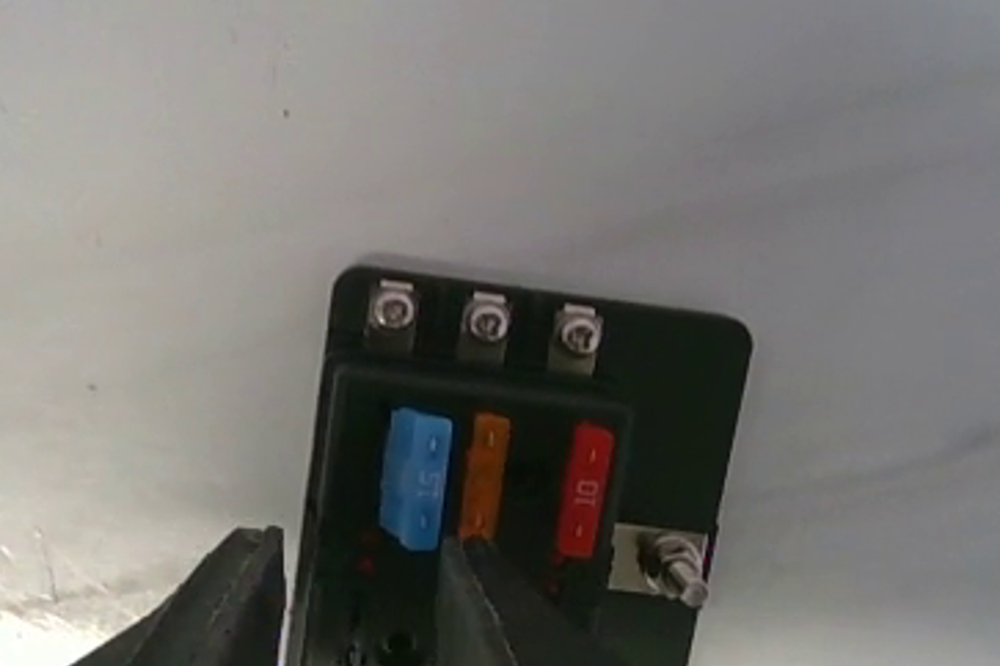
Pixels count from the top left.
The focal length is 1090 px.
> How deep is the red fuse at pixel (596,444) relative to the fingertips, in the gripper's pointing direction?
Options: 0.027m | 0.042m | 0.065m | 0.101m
0.027m
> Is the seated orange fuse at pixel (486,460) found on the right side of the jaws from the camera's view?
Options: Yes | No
Yes
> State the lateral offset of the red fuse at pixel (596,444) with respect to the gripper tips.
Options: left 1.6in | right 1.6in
right 1.6in
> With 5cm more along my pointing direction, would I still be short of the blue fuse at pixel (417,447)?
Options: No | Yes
No
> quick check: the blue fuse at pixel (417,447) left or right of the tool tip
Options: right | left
right
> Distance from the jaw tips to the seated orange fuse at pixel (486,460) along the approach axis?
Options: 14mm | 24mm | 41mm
24mm
